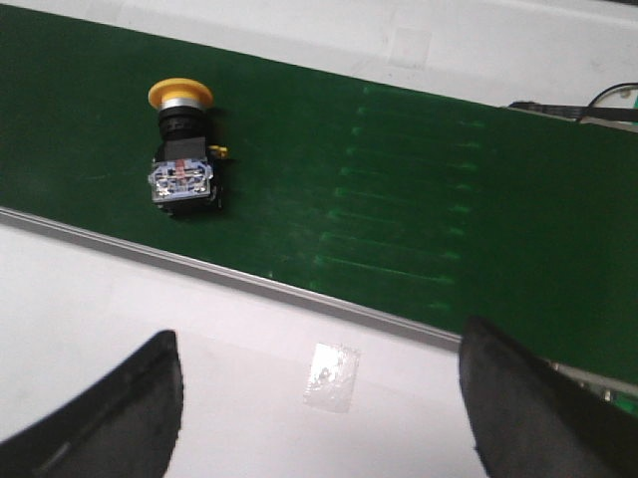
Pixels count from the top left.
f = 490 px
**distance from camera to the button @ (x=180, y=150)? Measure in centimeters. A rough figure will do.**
30 cm

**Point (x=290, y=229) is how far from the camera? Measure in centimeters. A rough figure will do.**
30 cm

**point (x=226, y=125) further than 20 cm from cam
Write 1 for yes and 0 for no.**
1

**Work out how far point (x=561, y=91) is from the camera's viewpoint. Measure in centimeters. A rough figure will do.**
40 cm

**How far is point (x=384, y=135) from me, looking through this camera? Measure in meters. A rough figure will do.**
0.32 m

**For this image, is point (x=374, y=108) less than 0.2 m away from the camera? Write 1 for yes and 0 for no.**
0

